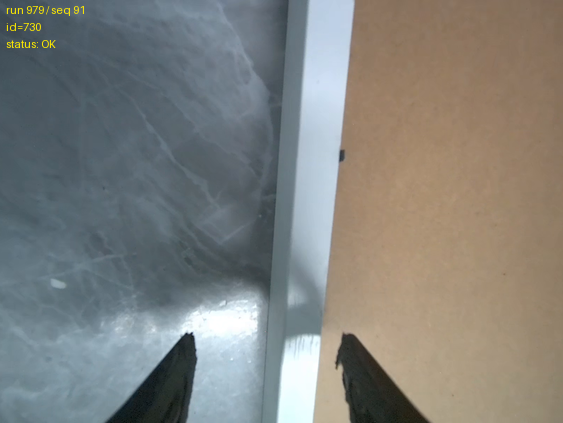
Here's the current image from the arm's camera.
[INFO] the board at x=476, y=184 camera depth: 14.7 cm
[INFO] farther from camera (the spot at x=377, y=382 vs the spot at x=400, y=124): the spot at x=400, y=124
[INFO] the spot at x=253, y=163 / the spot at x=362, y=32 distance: 7.9 cm
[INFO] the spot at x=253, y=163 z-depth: 11.0 cm
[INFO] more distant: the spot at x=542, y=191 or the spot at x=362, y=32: the spot at x=542, y=191
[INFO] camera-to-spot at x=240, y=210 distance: 11.2 cm
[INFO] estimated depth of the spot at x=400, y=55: 12.2 cm
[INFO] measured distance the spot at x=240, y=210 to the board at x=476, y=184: 14.3 cm
